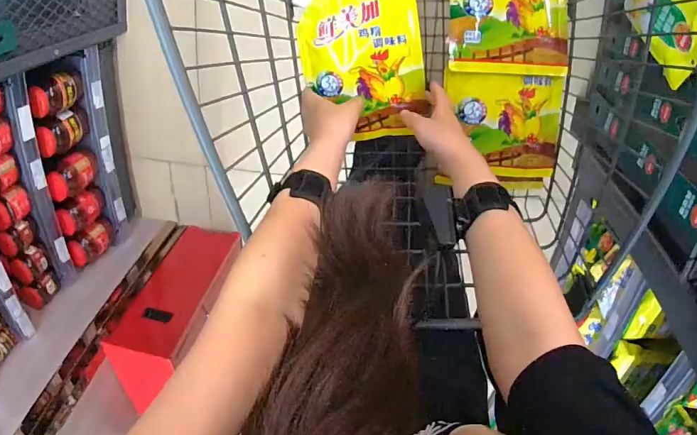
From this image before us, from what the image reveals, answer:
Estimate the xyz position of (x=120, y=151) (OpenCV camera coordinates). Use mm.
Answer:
(-672, -174, 1153)

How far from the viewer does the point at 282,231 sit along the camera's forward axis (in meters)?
0.36

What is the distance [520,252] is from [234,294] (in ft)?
0.77

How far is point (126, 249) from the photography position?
1213mm

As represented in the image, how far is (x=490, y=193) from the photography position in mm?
409

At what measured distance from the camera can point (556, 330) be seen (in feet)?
0.98

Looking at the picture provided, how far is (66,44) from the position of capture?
2.668 ft

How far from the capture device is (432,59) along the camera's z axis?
22.05 inches

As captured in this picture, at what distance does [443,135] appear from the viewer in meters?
0.48

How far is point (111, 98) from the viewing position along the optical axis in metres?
1.06

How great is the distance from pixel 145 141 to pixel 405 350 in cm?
117.6

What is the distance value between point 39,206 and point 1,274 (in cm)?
20.5

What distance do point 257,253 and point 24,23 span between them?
0.78 meters

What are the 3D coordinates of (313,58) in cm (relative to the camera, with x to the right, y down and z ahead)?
(-4.8, -21.3, 56.1)

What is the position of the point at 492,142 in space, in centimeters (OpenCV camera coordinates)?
(19.6, -9.8, 56.8)

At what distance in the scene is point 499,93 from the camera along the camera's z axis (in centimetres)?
53.5

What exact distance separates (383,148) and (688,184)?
67.8 centimetres

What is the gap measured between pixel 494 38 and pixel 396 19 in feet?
0.43
